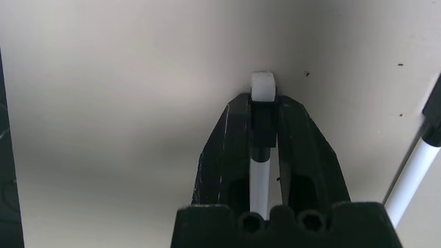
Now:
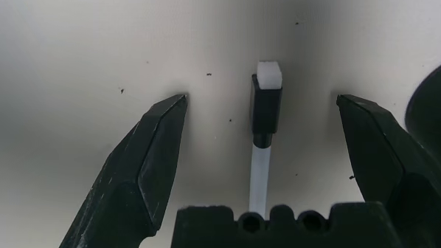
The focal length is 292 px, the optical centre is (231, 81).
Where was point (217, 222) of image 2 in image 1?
on the gripper
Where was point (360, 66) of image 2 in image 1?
out of view
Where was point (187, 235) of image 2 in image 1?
on the gripper
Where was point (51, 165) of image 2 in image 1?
hidden
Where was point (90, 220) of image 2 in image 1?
on the gripper
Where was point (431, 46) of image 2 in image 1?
out of view
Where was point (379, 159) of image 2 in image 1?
on the gripper
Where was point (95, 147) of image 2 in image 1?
hidden
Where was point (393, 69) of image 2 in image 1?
out of view
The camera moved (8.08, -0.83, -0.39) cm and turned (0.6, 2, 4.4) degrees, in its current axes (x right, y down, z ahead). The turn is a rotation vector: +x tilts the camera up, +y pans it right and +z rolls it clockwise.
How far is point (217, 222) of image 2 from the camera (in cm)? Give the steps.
In image 1: it moves with the camera, so can't triangulate
Depth by eye: about 6.0 cm
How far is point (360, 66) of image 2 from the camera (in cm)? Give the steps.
In image 1: out of view, so can't triangulate
Depth by eye: about 11.9 cm
